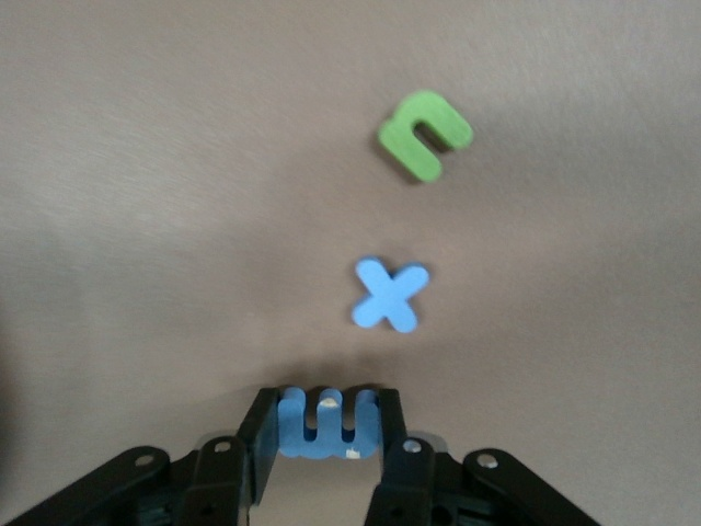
### So how far away from us is point (185, 480) in this picture? (Unit: centimeters) Roughly is fine.
11 cm

### How far apart are point (521, 18) and point (410, 306) in real space, point to point? (Unit: centimeters) Roughly is fine.
10 cm

### Give me the range from the camera to point (521, 18). (Unit: centimeters) Roughly is fine.
13 cm

